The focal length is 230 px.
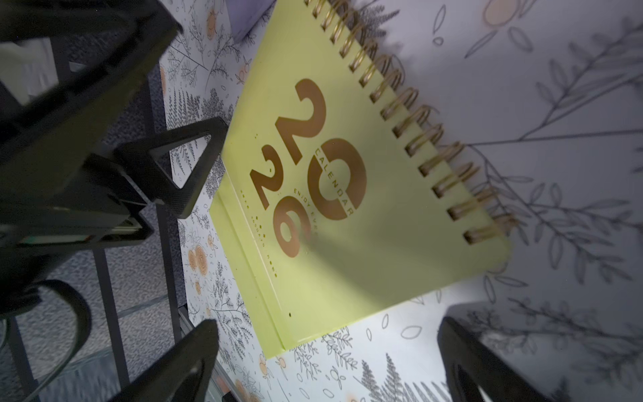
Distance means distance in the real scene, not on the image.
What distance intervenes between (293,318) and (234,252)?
3.57 inches

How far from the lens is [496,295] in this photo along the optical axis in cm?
8.4

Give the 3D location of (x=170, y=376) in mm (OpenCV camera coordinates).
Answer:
(-48, 50, 70)

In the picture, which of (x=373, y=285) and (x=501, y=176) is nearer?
(x=501, y=176)

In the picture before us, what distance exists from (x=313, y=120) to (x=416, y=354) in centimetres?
12.1

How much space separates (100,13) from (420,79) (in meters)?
0.120

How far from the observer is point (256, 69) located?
0.478ft

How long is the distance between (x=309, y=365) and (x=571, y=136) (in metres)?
0.188

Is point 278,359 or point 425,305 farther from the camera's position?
point 278,359

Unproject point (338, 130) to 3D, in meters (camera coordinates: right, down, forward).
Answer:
(0.007, -0.033, 0.110)

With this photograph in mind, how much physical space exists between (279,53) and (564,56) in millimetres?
122

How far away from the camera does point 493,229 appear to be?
3.18 inches

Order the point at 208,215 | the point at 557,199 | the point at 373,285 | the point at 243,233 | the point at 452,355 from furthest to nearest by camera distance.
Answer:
the point at 208,215 > the point at 243,233 > the point at 373,285 > the point at 452,355 > the point at 557,199

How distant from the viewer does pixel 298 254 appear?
147mm

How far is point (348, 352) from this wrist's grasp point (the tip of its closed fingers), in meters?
0.060

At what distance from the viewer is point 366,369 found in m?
0.132

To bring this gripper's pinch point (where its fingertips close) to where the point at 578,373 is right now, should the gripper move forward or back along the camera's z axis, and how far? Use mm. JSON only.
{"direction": "back", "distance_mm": 23}

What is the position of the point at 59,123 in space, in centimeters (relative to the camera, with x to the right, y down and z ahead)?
(-8.3, -2.3, 7.0)

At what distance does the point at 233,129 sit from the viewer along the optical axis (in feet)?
0.585

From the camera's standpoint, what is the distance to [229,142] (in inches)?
7.30

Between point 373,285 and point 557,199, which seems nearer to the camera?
point 557,199

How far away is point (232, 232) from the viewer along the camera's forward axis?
0.213 m

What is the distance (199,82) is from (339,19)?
0.639 feet

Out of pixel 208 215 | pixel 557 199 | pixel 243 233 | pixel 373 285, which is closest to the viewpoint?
pixel 557 199

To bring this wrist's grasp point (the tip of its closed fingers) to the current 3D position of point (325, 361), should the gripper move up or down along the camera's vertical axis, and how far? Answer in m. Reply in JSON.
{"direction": "down", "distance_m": 0.052}

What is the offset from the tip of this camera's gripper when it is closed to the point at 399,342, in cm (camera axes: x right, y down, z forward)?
(3.8, 1.6, 2.0)

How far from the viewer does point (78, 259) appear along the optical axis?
1.109 feet
